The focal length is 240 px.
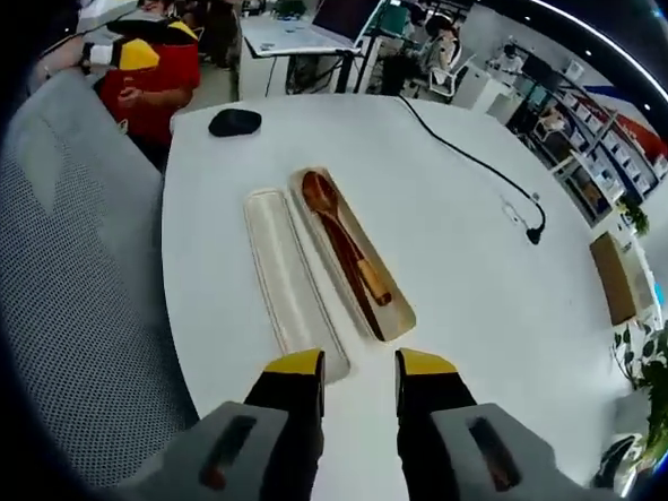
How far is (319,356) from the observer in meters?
0.102

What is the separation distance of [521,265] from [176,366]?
0.523 metres

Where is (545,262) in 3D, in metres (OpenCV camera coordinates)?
(0.423, 0.028, 0.342)

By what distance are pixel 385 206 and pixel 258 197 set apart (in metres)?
0.178

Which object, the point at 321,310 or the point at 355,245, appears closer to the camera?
the point at 321,310

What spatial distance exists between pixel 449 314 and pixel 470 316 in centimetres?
3.5

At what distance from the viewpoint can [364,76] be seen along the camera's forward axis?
178.0 cm

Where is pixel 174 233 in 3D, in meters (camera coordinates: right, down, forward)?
(-0.203, -0.020, 0.254)

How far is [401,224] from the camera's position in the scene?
1.045 ft

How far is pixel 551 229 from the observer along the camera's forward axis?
0.411 m

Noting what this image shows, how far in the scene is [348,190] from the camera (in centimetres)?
33.6

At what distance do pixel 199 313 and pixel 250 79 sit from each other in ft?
7.007

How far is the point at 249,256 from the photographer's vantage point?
0.258 metres

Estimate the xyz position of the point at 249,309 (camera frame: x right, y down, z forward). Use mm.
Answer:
(-87, 59, 227)

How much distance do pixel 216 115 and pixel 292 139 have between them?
6.17 inches

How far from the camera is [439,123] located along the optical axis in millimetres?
547

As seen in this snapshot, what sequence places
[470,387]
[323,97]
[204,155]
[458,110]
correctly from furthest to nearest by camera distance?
[458,110] > [323,97] > [204,155] > [470,387]

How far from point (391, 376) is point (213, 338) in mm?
181

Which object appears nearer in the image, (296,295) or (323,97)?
(296,295)

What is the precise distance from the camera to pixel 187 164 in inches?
12.52

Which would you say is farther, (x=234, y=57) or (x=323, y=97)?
(x=234, y=57)

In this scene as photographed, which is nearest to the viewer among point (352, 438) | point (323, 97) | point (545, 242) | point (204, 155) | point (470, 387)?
point (352, 438)

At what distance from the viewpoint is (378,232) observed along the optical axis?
0.304 m
